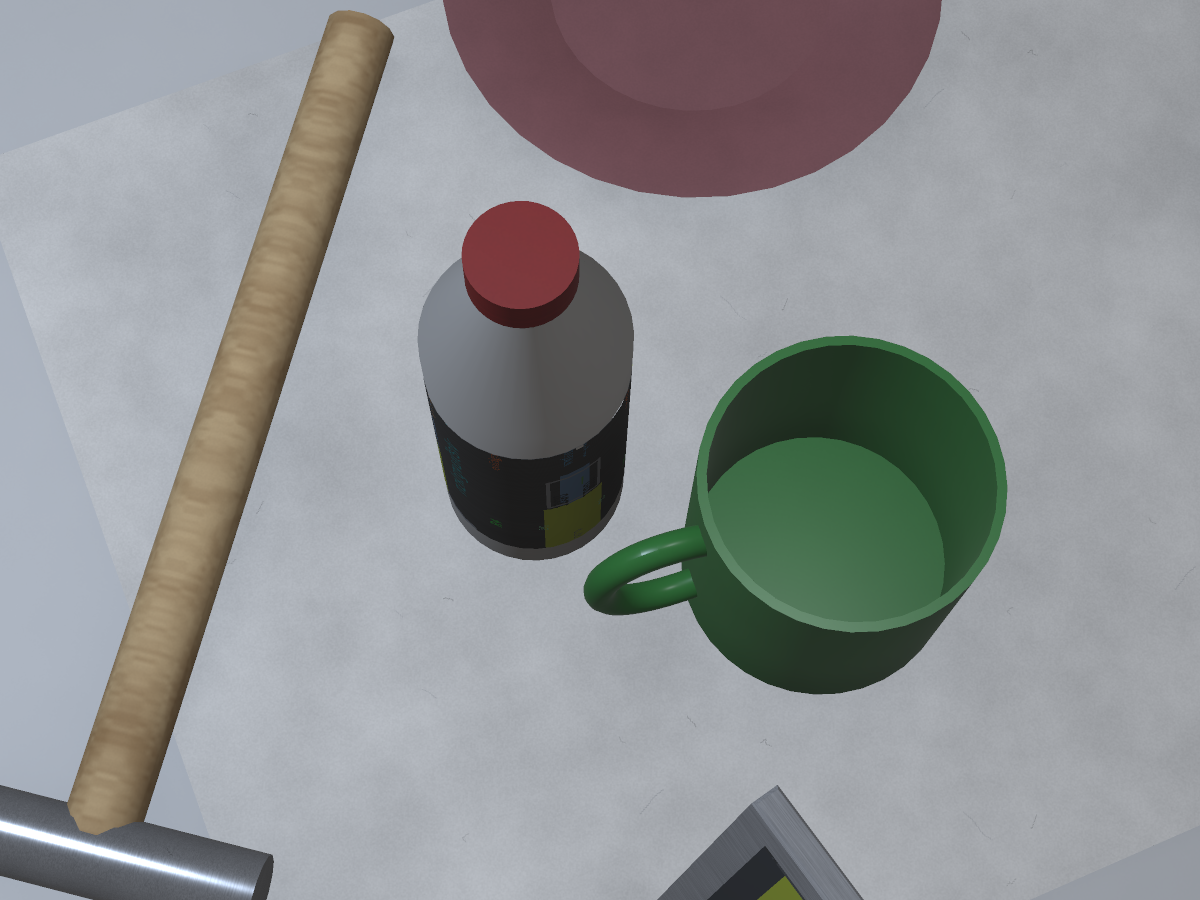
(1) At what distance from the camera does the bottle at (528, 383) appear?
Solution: 0.53 meters.
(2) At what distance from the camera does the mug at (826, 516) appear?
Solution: 0.66 meters.
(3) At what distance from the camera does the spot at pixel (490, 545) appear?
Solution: 0.66 meters.
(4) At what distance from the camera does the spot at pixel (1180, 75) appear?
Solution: 0.72 meters.
